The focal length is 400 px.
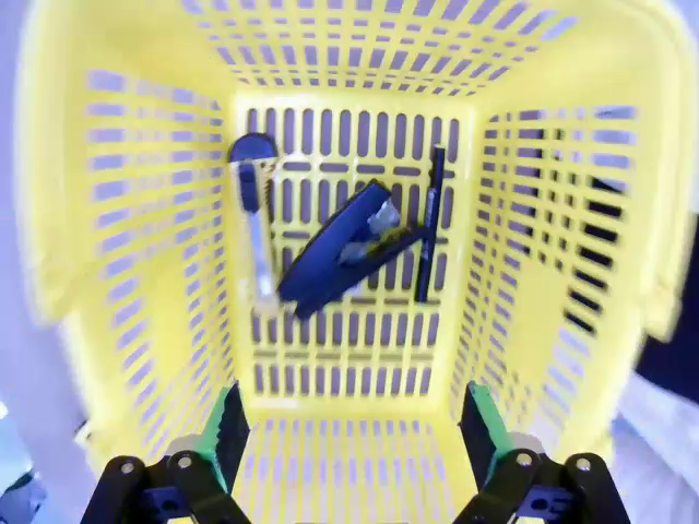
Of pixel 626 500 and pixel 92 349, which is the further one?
pixel 626 500

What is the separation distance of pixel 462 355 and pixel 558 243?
149 millimetres

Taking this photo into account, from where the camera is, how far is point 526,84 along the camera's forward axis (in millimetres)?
198

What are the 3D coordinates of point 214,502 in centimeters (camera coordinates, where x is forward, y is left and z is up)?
(7.6, 3.1, -5.3)

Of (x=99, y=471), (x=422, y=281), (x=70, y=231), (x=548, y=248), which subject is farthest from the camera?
(x=422, y=281)

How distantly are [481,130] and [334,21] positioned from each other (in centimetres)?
16.0

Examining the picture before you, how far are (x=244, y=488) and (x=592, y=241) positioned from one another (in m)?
0.29

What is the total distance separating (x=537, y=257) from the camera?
0.712 ft

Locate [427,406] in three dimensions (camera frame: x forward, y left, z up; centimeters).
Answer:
(35.8, -7.4, -12.8)

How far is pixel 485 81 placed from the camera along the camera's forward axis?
220 mm

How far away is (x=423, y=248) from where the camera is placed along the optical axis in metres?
0.31

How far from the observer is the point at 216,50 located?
0.600 ft

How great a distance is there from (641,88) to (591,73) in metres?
0.03

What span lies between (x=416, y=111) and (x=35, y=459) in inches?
25.19

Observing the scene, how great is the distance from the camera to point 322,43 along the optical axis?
180 mm

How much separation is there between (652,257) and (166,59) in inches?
9.59

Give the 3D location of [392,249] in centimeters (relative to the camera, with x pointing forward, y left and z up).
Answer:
(29.6, -3.2, 1.7)

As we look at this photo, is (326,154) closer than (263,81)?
No

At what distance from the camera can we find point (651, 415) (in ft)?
0.76

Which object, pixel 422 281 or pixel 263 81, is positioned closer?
pixel 263 81

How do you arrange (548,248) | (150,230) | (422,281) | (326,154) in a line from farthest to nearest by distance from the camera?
(422,281), (326,154), (548,248), (150,230)

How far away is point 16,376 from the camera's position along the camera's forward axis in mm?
347

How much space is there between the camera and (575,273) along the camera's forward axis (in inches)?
7.28
